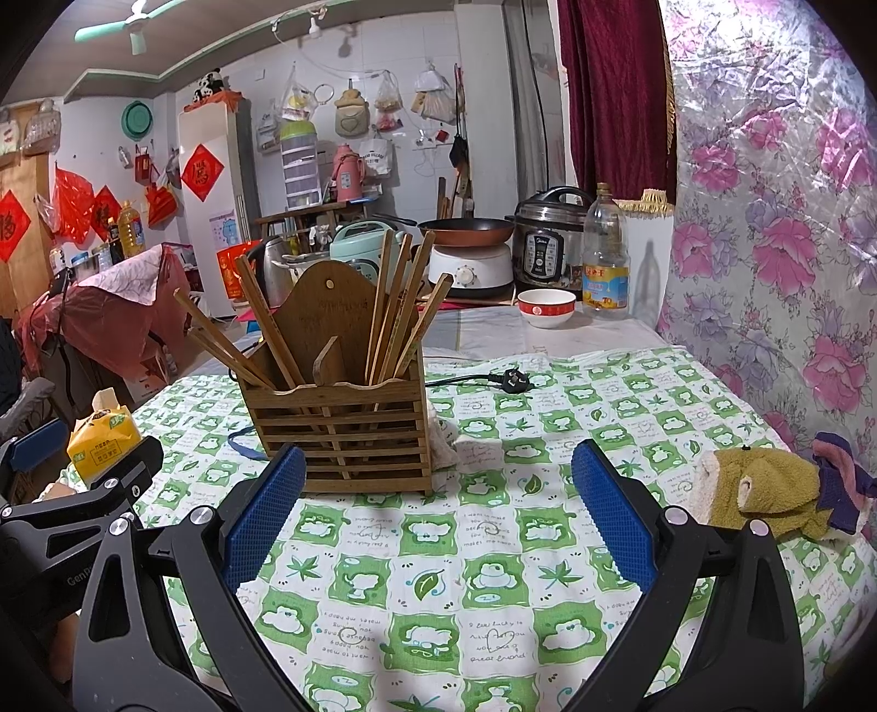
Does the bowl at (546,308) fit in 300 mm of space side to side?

yes

